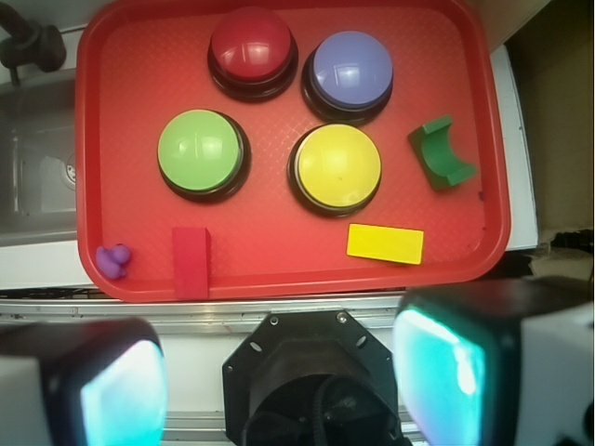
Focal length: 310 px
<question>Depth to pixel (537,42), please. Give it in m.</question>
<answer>About 0.284 m.</answer>
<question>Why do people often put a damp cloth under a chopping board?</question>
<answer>The damp cloth grips the worktop and stops the board from sliding while you cut.</answer>
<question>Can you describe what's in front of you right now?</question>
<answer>I'm looking down at a red tray with colourful dome buttons, a few toy blocks and a little purple toy on it. A grey sink with a dark tap is off to the left, and my gripper's glowing fingertips show at the bottom of the view.</answer>
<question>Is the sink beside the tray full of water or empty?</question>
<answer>The part of the sink I can see looks empty.</answer>
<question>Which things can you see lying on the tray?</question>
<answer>I can see four round dome buttons, three toy blocks and a small purple toy figure.</answer>
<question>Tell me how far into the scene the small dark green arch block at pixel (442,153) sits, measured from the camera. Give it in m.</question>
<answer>About 0.286 m.</answer>
